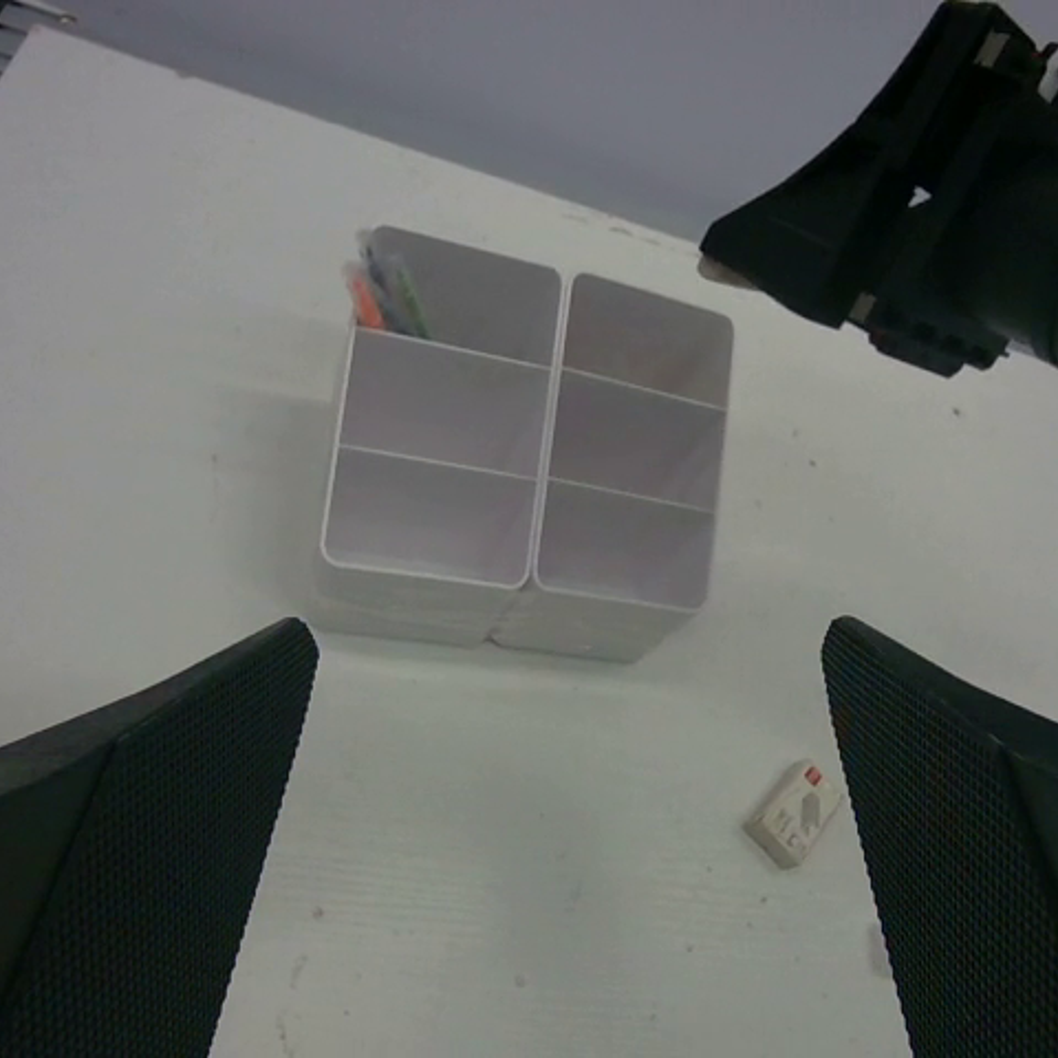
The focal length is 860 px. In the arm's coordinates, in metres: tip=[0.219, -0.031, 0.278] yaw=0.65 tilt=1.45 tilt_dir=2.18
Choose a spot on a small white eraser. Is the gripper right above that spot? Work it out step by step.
Small white eraser: pixel (790, 821)
Spot straight below the gripper: (343, 938)
Error right in the image ≈ 0.217 m
Error up in the image ≈ 0.069 m
Image right, in the arm's axes = (cos(yaw), sin(yaw)) = (cos(0.65), sin(0.65)) = (0.796, 0.605)
Image up, in the arm's axes = (-sin(yaw), cos(yaw)) = (-0.605, 0.796)
Move = error right × image right + error up × image up = 0.217 × (0.796, 0.605) + 0.069 × (-0.605, 0.796) = (0.131, 0.186) m
Target = tip + move = (0.219, -0.031) + (0.131, 0.186) = (0.350, 0.155) m
Distance to move = √(0.131² + 0.186²) = 0.228 m
Lined up (within 0.02 m)? 0.228 ≥ 0.02, so no
